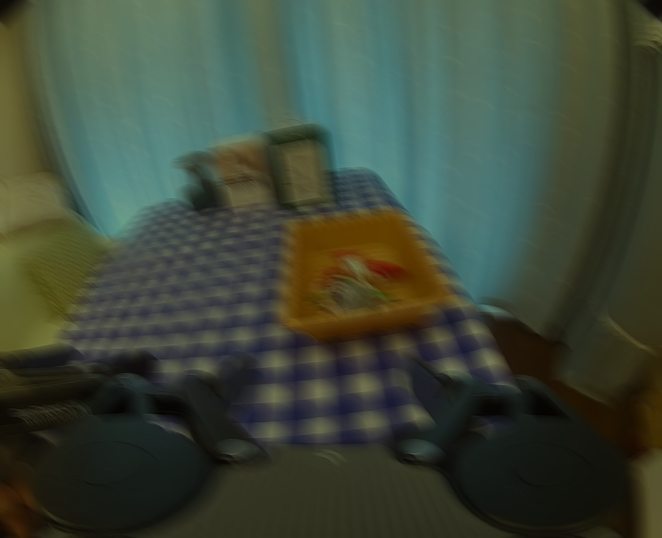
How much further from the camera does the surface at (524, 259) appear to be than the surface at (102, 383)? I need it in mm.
1031
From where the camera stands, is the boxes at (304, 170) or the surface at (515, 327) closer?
boxes at (304, 170)
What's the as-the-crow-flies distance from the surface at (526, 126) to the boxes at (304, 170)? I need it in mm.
774
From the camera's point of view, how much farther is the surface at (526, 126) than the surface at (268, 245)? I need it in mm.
136
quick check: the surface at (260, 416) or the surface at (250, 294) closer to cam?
surface at (260, 416)
